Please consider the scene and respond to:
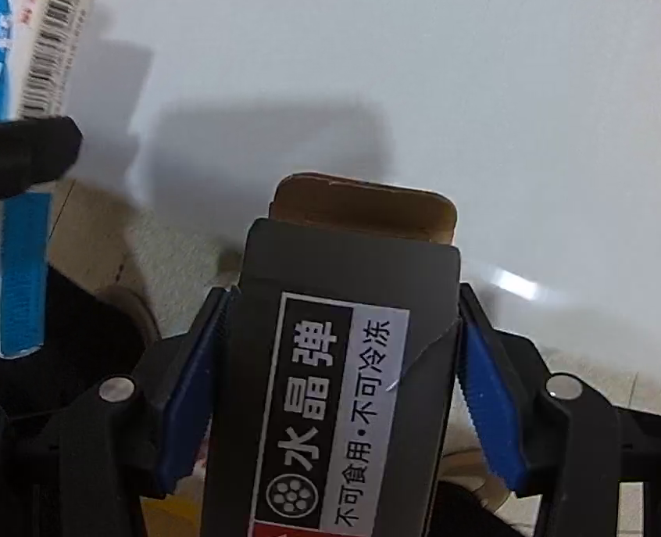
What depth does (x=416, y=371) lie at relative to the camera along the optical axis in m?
0.10

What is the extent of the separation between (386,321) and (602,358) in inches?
4.59

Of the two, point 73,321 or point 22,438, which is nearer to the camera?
point 22,438

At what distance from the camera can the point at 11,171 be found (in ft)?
0.30

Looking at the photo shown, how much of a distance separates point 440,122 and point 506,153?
3.0 cm

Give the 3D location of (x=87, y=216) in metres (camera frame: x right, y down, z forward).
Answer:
(-0.410, -0.074, 0.738)

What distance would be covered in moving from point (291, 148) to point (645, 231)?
0.500 feet

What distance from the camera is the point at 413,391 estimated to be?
0.10m

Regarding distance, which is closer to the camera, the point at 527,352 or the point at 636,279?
the point at 527,352

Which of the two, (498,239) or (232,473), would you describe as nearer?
(232,473)

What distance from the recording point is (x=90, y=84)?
19.5 centimetres

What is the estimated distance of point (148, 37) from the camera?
0.20 m

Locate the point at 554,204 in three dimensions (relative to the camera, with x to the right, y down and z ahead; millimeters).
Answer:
(89, -23, 175)

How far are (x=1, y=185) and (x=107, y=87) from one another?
12.6 cm

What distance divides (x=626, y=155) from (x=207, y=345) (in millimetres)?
184

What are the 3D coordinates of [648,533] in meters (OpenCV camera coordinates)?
(0.054, 0.050, 0.061)

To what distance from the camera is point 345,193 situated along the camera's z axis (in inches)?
4.38

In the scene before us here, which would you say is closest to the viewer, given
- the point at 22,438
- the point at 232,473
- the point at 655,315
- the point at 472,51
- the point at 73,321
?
the point at 22,438

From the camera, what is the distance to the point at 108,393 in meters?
0.08

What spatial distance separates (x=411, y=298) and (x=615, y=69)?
0.571ft

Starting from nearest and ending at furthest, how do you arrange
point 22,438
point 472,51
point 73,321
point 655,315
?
point 22,438, point 655,315, point 472,51, point 73,321

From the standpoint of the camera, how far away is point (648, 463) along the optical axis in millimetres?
68

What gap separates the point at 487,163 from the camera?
17.9 cm
